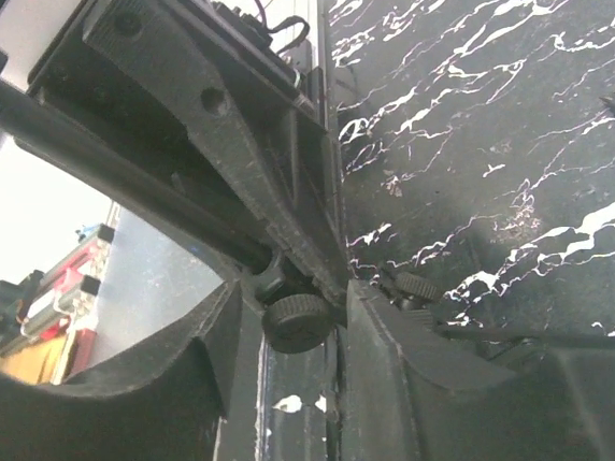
The 3D distance between the point at (84, 148) and the point at (377, 264) comes to 27.6 cm.
The distance from the point at (456, 113) to the point at (528, 320) is 18.2 cm.
Out of the point at (84, 148) and the point at (528, 320), closest to the camera is the point at (84, 148).
The camera depth at the point at (117, 38) is 13.6 cm.
In this image, the depth of the point at (377, 264) is roughly 36.2 cm.
Given the point at (125, 460) and the point at (568, 28), the farther one from the lens is the point at (568, 28).
